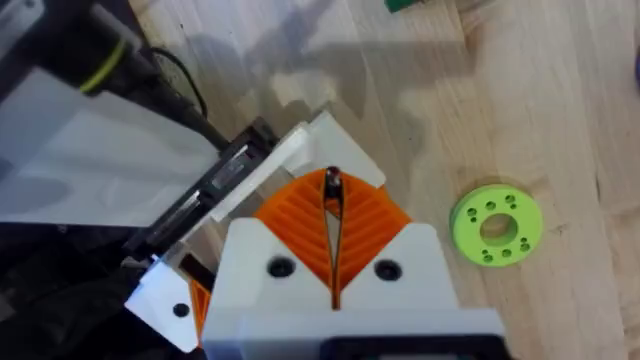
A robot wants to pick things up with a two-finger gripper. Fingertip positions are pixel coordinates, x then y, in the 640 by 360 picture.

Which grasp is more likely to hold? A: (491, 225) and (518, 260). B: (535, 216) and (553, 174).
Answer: A

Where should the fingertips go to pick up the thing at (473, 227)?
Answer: [[448, 253], [489, 224]]

